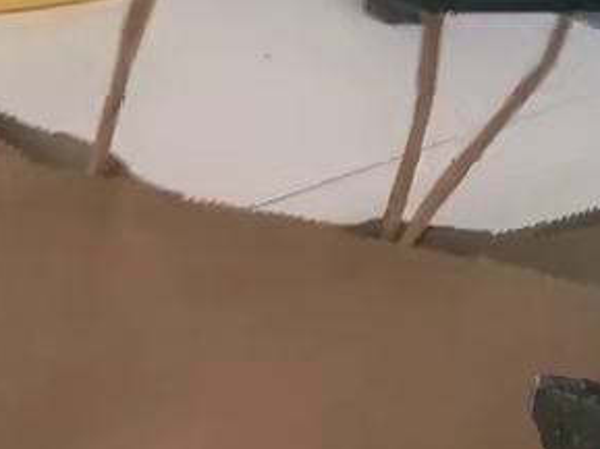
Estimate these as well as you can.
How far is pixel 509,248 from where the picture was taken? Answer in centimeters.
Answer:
It's 16.5 centimeters away.
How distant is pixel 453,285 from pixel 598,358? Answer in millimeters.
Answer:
approx 29 millimeters
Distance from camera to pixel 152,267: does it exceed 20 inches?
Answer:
no
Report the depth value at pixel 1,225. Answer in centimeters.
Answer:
Maybe 16.0 centimeters.
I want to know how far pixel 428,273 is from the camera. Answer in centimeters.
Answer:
It's about 15.9 centimeters away.
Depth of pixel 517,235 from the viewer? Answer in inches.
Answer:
Somewhere near 6.6 inches.
